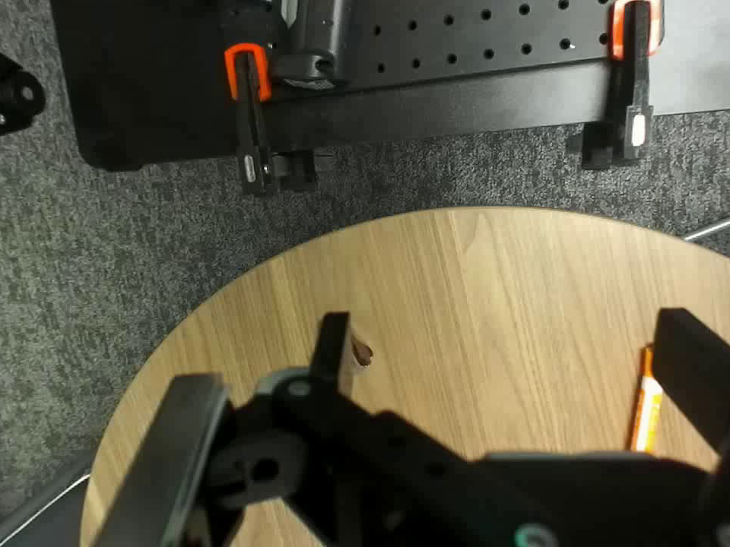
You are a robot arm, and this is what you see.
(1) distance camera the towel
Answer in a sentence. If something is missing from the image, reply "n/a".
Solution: n/a
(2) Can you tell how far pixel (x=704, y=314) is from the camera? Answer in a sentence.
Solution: The camera is 46.4 cm from pixel (x=704, y=314).
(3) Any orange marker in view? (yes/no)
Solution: Yes.
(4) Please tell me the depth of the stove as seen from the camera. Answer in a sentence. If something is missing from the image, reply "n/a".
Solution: n/a
